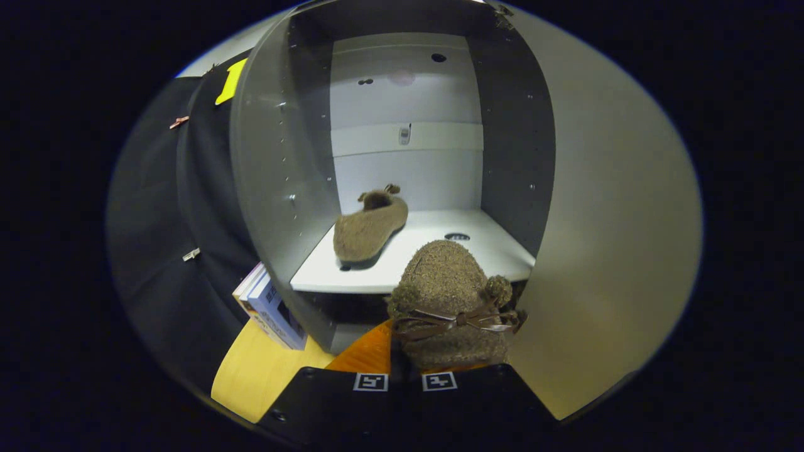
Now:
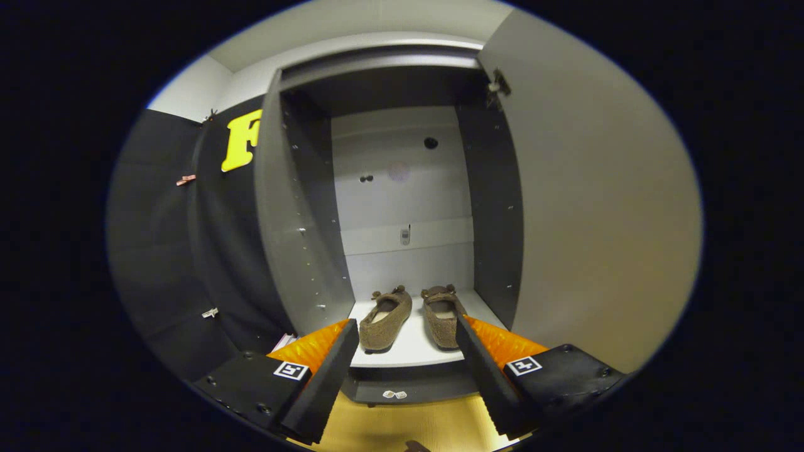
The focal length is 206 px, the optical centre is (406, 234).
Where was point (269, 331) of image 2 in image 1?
[247, 267]
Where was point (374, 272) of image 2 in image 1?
[364, 174]
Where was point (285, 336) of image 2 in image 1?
[262, 263]
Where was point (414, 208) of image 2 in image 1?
[416, 109]
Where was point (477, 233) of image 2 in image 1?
[486, 139]
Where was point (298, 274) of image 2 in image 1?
[270, 146]
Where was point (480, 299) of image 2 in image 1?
[487, 216]
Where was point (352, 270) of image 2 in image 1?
[340, 177]
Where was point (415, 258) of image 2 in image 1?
[414, 163]
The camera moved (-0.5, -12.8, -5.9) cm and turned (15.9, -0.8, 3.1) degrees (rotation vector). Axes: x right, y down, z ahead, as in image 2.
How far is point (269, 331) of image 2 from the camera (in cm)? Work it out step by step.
Match in image 1: (247, 267)
Lens distortion: too large to triangulate
Depth ≈ 67.2 cm
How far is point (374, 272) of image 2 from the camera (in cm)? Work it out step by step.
Match in image 1: (364, 174)
Lens distortion: too large to triangulate
Depth ≈ 54.0 cm
